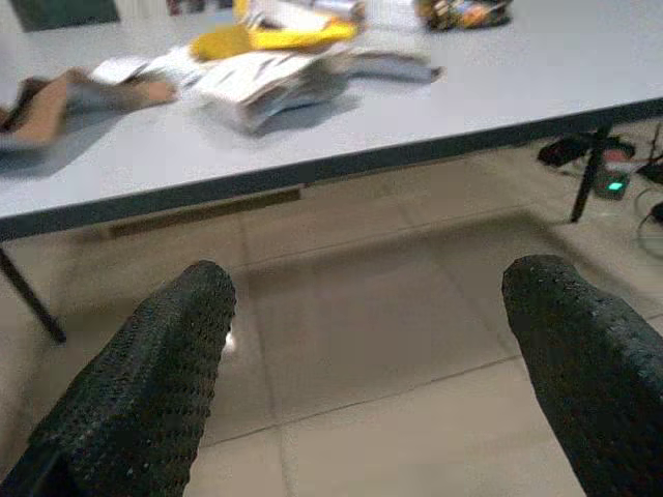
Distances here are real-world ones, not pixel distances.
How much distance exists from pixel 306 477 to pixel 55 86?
0.76m

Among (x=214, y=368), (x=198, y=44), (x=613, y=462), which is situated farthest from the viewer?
(x=198, y=44)

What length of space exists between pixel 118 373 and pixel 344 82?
1.045 ft

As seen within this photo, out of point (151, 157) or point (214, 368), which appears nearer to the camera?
point (214, 368)

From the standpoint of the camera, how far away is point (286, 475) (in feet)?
2.65

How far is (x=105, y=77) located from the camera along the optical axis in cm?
39.8

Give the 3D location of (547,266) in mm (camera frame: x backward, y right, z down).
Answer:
(-86, 44, 3)

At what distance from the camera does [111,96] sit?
1.192 feet

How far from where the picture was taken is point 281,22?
0.45 meters

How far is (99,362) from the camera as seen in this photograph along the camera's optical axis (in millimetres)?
63

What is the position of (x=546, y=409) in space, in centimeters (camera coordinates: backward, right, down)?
(-8.3, 4.2, 3.1)

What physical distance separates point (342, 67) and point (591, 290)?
11.81 inches

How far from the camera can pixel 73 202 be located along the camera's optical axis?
253 millimetres

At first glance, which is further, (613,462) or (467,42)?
(467,42)

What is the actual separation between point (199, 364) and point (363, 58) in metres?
0.36

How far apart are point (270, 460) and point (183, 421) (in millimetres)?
855

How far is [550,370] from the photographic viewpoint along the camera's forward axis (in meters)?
0.08

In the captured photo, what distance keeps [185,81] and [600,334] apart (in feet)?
1.43

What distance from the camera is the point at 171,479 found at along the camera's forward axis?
0.07 m

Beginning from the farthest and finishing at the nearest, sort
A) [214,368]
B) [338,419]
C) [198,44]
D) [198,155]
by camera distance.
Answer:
1. [338,419]
2. [198,44]
3. [198,155]
4. [214,368]

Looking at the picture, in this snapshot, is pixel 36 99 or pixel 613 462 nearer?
pixel 613 462

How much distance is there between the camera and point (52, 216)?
252mm

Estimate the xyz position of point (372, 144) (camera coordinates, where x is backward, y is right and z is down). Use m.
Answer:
(-0.291, 0.027, -0.075)
